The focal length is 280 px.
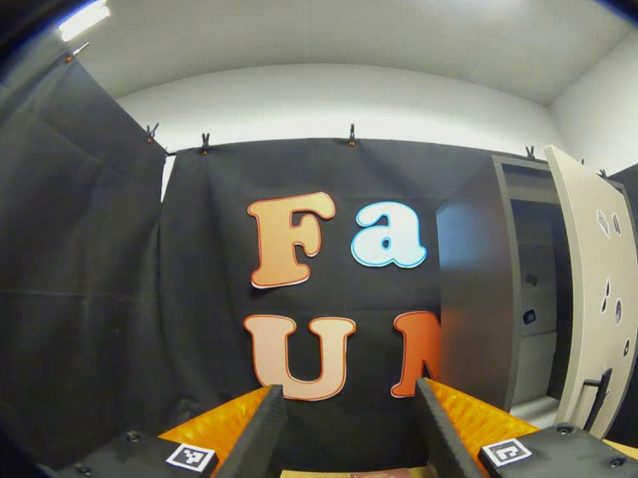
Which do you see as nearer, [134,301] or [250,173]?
[134,301]

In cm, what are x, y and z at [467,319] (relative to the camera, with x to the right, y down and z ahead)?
(29.4, 17.7, 46.8)

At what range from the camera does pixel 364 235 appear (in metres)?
0.848

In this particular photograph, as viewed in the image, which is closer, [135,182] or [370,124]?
[135,182]

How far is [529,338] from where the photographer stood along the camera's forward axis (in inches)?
21.09

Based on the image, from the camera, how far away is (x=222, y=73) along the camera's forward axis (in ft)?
5.035

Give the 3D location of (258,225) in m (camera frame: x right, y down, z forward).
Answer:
(-0.201, -0.053, 0.895)

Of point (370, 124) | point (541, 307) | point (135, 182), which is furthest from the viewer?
point (370, 124)

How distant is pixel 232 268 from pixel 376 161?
0.649 metres

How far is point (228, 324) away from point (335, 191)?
0.612 metres

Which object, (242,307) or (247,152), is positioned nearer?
(242,307)

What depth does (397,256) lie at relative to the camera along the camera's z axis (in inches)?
32.01

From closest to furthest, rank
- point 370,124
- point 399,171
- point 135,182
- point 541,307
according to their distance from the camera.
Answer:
1. point 541,307
2. point 135,182
3. point 399,171
4. point 370,124

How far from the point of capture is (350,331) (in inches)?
29.84

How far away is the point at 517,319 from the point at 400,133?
1327mm

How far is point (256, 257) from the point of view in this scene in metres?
0.862

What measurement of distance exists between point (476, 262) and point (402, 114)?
1.303 meters

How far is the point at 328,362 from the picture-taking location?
0.736 m

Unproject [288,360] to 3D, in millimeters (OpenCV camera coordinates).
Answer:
(-100, 412, 754)

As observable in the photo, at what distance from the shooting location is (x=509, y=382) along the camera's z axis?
0.282m

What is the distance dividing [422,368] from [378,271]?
1.191ft

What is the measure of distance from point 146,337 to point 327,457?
0.733m

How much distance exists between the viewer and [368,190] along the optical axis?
0.911 m
